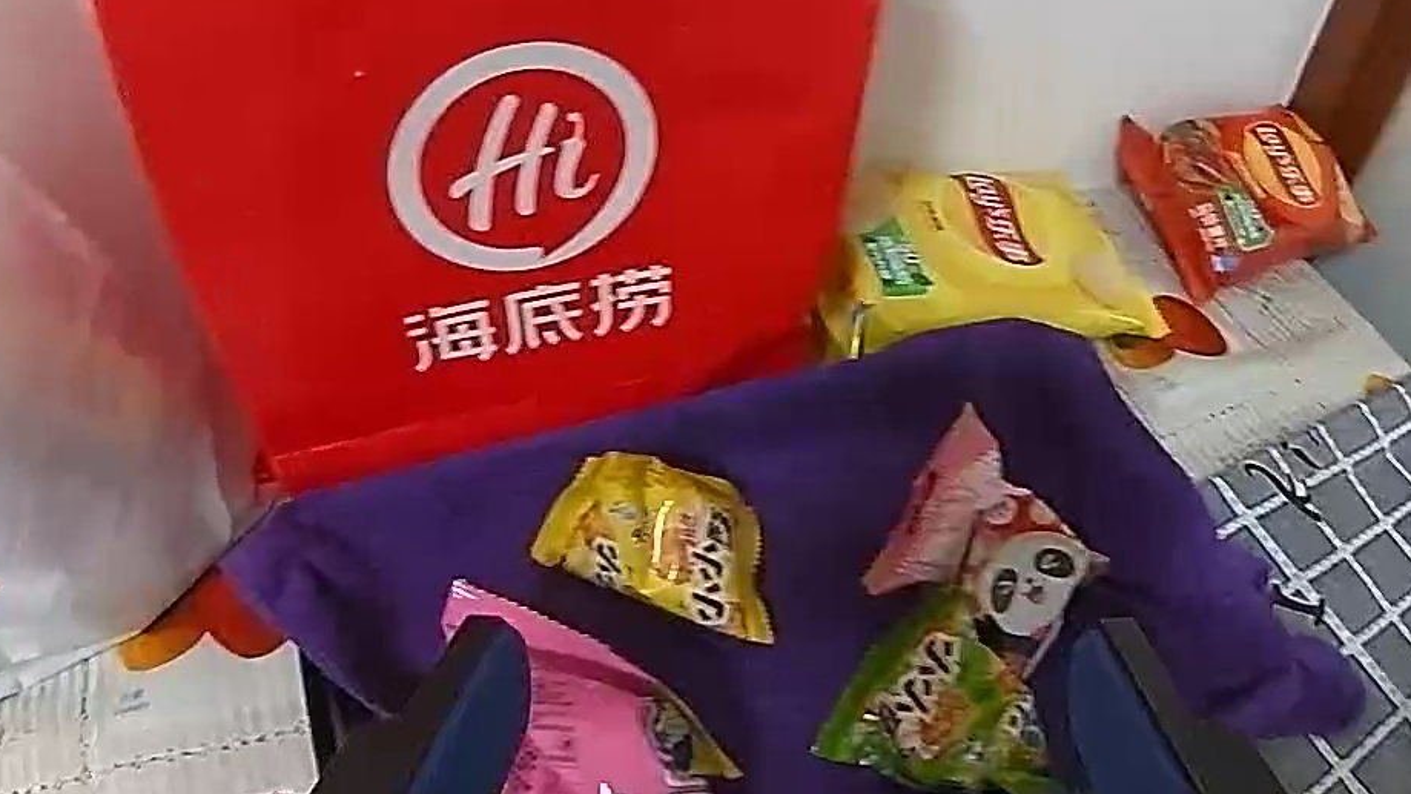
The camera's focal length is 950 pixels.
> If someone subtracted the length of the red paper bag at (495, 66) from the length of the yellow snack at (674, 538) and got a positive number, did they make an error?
yes
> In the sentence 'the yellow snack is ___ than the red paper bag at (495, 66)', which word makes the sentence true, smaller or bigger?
smaller
